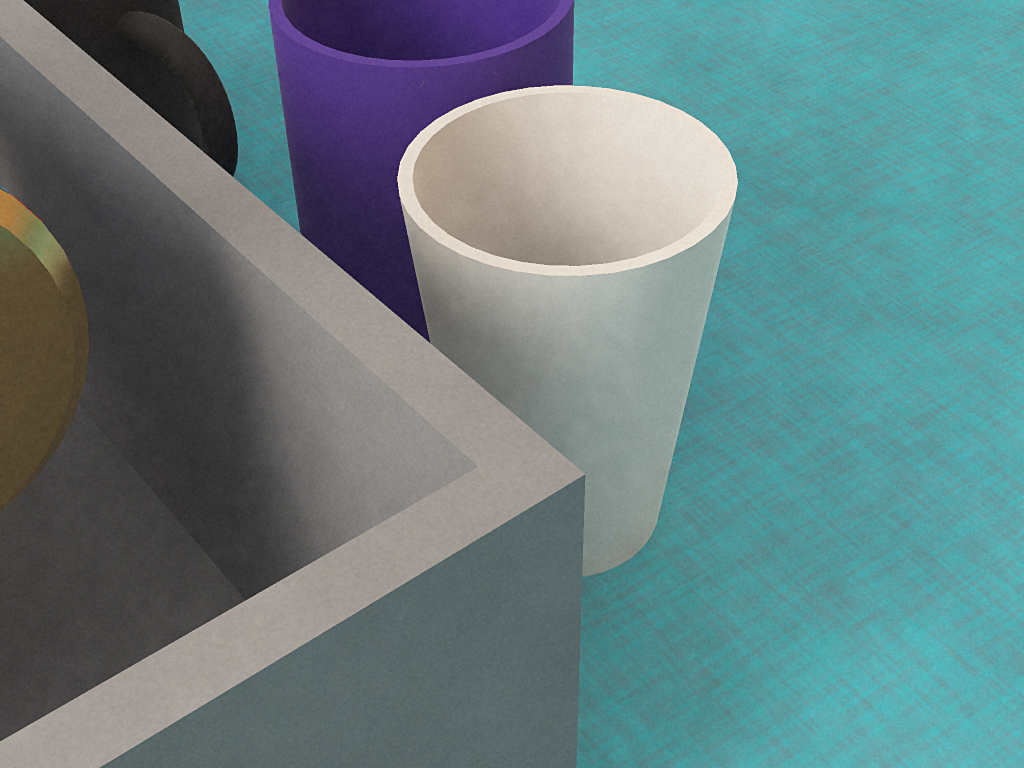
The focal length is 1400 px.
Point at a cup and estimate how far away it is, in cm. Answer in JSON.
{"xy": [575, 324], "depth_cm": 26.7}
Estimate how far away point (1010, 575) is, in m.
0.33
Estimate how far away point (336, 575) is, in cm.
17.6
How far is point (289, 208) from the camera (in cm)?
44.5
